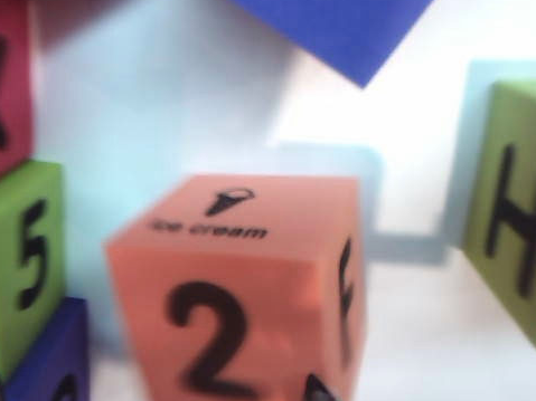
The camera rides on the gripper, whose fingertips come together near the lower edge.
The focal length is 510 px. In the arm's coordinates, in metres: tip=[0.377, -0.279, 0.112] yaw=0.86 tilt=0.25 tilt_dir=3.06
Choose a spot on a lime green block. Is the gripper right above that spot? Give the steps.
Lime green block: at (507, 228)
Going straight down, the gripper lands at: (173, 328)
Error right in the picture: about 0.077 m
Error up in the picture: about 0.021 m
Picture right, in the arm's axes = (cos(yaw), sin(yaw)) = (cos(0.86), sin(0.86)) = (0.652, 0.758)
Picture up, in the arm's axes = (-sin(yaw), cos(yaw)) = (-0.758, 0.652)
Move = error right * picture right + error up * picture up = 0.077 * (0.652, 0.758) + 0.021 * (-0.758, 0.652) = (0.034, 0.072) m
New position = tip + move = (0.377, -0.279) + (0.034, 0.072) = (0.411, -0.207) m
Length of the move = sqrt(0.034^2 + 0.072^2) = 0.080 m
Lined up (within 0.02 m)? 0.080 >= 0.02, so no
